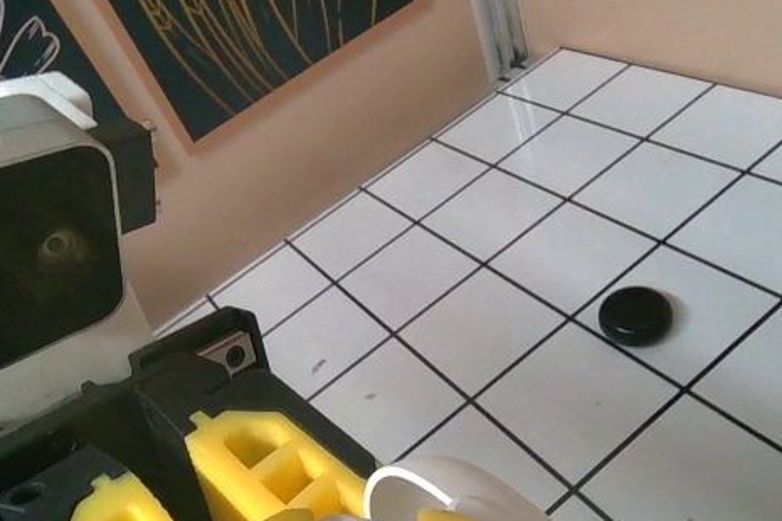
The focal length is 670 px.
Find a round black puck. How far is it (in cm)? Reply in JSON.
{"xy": [634, 313], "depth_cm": 46.4}
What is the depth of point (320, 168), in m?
0.778
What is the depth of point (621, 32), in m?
0.692
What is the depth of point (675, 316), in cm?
46.8
